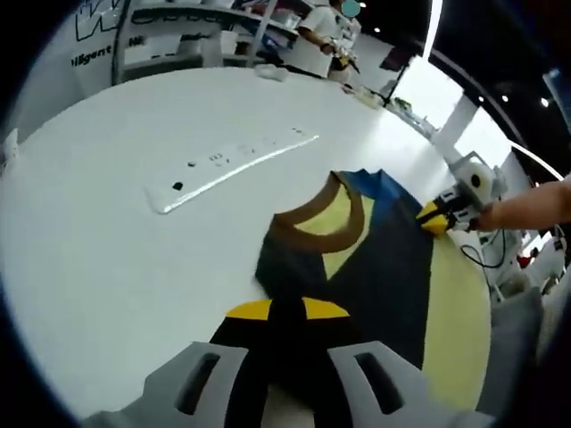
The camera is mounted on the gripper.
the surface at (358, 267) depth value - 0.160 meters
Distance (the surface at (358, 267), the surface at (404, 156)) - 0.486 meters
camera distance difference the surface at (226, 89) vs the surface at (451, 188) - 0.133 meters
